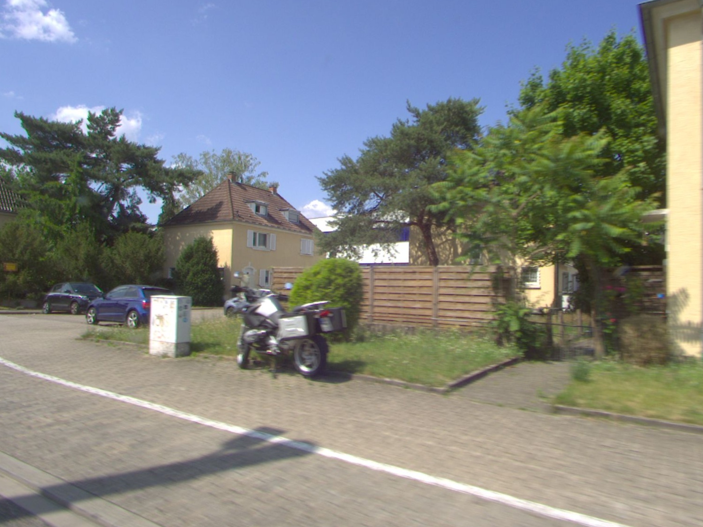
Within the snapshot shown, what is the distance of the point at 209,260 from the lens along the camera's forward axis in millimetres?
33706

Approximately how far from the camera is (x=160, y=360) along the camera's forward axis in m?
8.44

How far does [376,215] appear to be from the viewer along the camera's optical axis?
76.0ft

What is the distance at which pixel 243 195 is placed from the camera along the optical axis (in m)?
40.4

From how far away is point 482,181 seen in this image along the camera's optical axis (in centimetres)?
933

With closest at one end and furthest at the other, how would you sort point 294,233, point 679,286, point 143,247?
point 679,286, point 143,247, point 294,233

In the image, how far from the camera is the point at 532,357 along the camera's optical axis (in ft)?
30.5

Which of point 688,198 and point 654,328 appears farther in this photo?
point 688,198

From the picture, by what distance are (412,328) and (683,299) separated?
17.9 feet

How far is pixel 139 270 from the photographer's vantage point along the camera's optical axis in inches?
1223

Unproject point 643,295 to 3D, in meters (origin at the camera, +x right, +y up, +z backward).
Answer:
(5.15, -0.55, -7.95)

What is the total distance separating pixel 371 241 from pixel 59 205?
22.9 metres

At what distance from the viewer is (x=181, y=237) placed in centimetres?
3917

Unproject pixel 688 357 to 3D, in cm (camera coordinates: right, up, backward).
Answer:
(582, -156, -775)

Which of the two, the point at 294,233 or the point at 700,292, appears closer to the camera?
the point at 700,292

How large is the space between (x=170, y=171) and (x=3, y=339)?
2720 centimetres

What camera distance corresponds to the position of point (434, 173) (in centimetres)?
2082

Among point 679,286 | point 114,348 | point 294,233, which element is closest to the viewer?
point 679,286

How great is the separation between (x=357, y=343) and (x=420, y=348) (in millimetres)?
1273

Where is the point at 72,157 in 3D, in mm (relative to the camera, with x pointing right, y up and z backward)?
(-20036, 7330, -34053)

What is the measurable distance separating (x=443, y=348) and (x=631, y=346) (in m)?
3.17

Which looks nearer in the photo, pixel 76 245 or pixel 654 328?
pixel 654 328

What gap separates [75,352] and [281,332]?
16.1 feet
